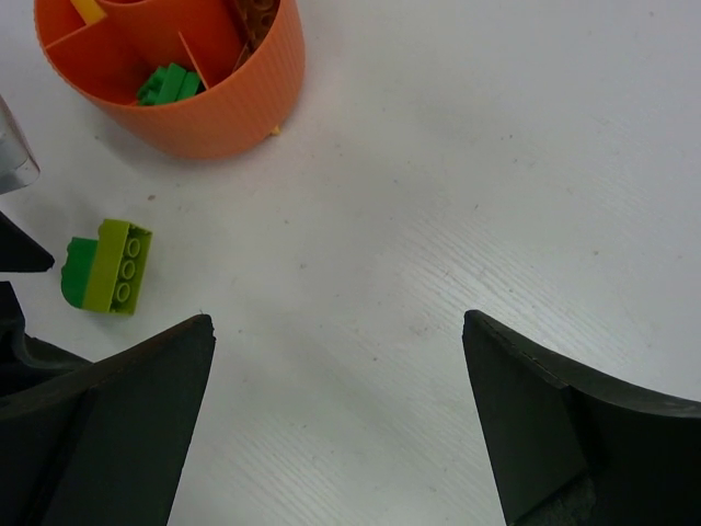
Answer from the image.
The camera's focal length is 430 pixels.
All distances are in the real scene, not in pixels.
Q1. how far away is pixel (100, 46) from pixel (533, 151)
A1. 29.1 centimeters.

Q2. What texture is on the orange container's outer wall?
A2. ribbed

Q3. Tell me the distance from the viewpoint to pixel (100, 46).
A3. 25.7 centimeters.

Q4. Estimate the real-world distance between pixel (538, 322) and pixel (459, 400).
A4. 7.5 centimeters.

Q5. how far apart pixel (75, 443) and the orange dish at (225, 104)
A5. 21.0 centimeters.

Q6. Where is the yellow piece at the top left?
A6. in the orange container

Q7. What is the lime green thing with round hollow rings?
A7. It is a toy building brick lying on its side.

